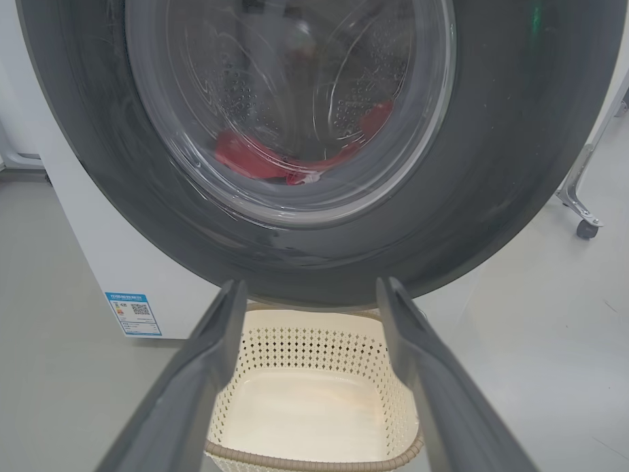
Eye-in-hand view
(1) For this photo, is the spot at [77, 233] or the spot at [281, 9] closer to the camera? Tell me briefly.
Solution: The spot at [281, 9] is closest.
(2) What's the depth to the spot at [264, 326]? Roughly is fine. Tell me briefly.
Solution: It's 501 mm away.
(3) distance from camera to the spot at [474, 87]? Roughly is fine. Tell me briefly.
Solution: The spot at [474, 87] sits about 314 mm away.
